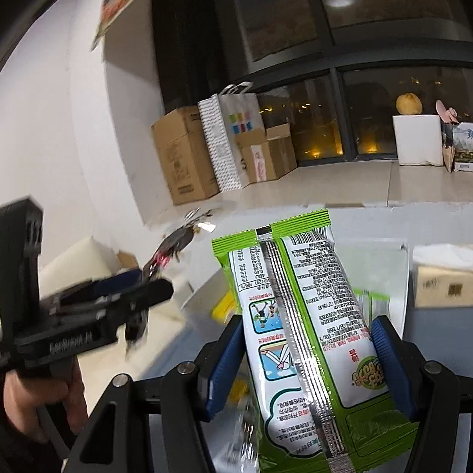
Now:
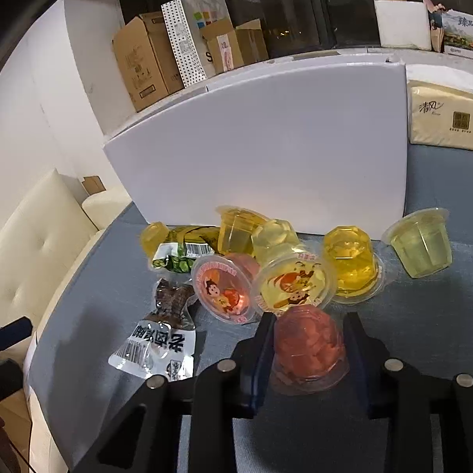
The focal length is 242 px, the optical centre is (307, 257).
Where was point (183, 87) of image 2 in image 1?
[219, 191]
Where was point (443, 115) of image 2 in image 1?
[441, 288]
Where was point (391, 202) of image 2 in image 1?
hidden
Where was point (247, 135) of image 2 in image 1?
hidden
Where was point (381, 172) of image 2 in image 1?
hidden
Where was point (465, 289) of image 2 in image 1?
hidden
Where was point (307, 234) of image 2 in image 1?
hidden
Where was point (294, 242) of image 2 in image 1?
hidden
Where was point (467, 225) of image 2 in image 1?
hidden
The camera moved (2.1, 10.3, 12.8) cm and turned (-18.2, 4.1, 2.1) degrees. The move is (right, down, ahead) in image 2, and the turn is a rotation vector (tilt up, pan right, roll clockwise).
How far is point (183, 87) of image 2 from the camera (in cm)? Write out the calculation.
Match in image 1: (219, 191)
Lens distortion: too large to triangulate
Depth ≈ 63.6 cm
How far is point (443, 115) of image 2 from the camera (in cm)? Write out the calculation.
Match in image 1: (441, 288)
Lens distortion: too large to triangulate
Depth ≈ 22.1 cm
